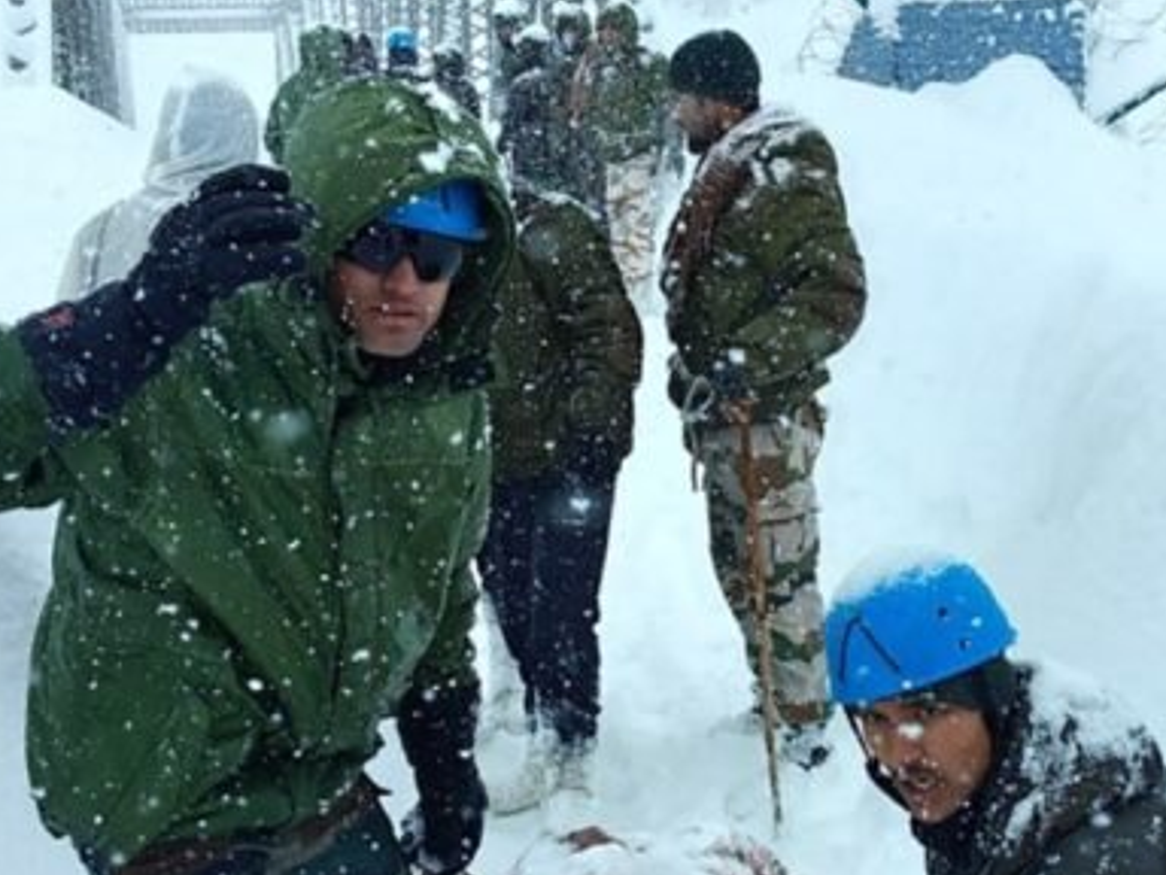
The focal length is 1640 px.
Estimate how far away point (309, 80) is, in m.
3.326
